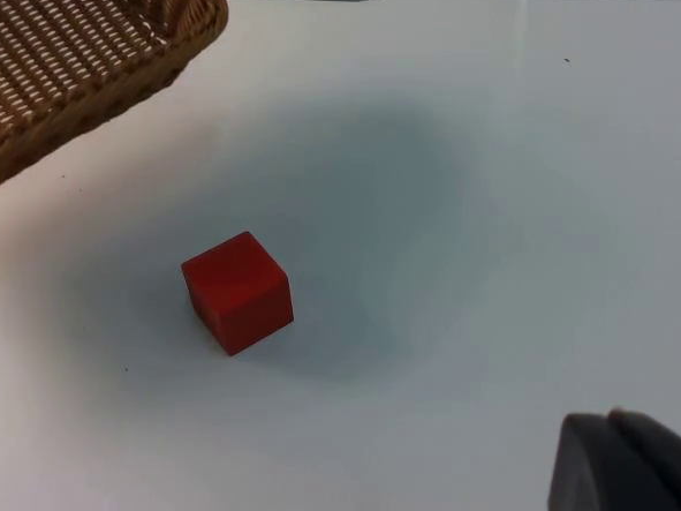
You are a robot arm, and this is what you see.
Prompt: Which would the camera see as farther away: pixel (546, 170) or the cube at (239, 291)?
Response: pixel (546, 170)

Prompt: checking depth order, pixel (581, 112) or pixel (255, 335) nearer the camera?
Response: pixel (255, 335)

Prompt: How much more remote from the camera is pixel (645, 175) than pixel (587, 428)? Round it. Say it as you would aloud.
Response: forty-four centimetres

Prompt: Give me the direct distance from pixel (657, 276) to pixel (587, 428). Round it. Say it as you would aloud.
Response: forty-two centimetres

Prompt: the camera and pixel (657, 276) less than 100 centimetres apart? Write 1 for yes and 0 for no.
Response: 1

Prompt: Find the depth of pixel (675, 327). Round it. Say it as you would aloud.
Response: forty-six centimetres

